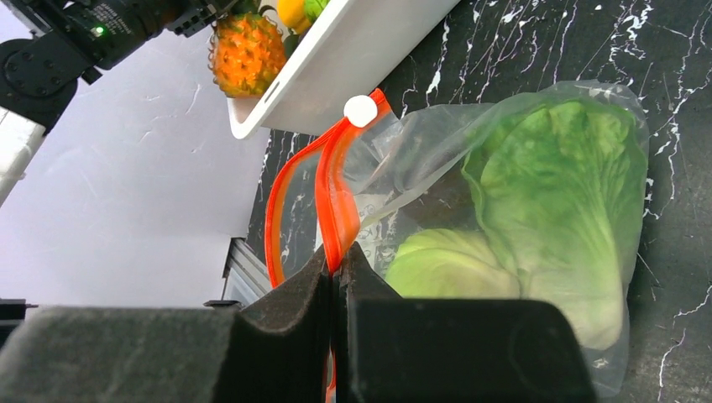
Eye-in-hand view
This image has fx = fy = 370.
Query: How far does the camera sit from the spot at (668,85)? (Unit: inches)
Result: 10.5 in
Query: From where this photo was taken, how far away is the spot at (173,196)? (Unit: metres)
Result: 0.688 m
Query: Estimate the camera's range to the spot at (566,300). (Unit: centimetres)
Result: 25.8 cm
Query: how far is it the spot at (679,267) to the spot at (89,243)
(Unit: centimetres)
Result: 78.5 cm
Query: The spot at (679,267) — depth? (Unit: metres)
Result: 0.251 m
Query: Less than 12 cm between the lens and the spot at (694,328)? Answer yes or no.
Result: no
